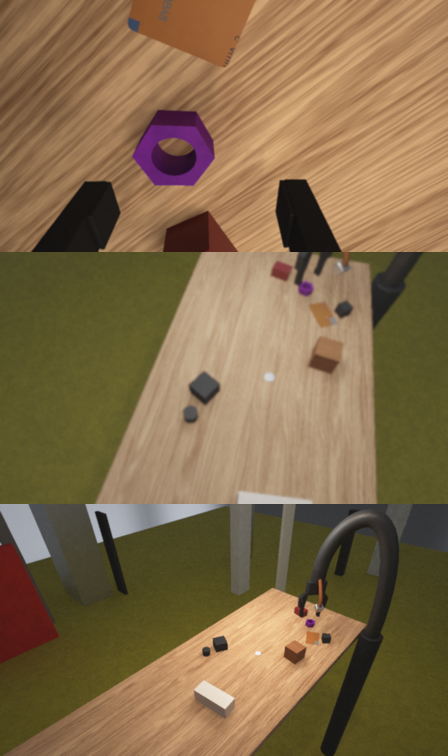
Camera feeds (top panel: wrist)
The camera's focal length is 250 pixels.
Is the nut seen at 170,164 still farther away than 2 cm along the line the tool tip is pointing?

Yes.

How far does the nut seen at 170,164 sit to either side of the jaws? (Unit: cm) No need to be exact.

2 cm to the left.

